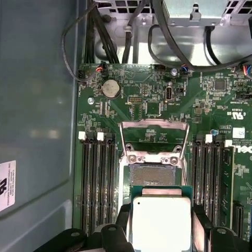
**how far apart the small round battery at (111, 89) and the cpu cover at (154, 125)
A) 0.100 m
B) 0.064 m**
B)

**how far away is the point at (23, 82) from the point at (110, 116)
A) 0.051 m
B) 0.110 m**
B)

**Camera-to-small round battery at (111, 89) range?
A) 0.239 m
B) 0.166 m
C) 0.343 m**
A)

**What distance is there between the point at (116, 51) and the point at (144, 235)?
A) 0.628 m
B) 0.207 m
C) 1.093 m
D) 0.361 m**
B)

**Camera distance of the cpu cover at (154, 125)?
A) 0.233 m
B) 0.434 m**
A)

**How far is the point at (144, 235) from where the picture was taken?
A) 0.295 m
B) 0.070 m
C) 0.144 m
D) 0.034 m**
C)

